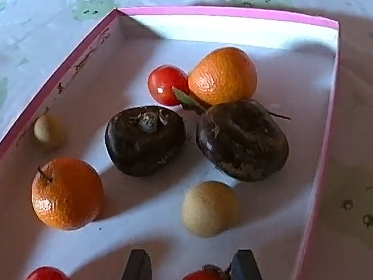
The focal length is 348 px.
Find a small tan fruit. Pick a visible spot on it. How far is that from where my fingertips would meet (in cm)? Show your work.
Where the fingertips would meet: pixel (194, 262), depth ≈ 12.9 cm
Small tan fruit: pixel (210, 209), depth ≈ 15.7 cm
Forward = object depth − fingertip depth = 15.7 − 12.9 = 2.8 cm
Right of the fingertips ≈ 0.8 cm
Down from the fingertips ≈ -1.7 cm
Straight-line distance = √(forward² + right² + down²) = √(2.8² + 0.8² + (-1.7)²) = 3.4 cm
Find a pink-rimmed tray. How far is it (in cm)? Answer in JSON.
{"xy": [285, 208], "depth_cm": 17.1}
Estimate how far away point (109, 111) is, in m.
0.235
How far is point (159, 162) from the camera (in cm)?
18.5
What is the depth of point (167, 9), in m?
0.258
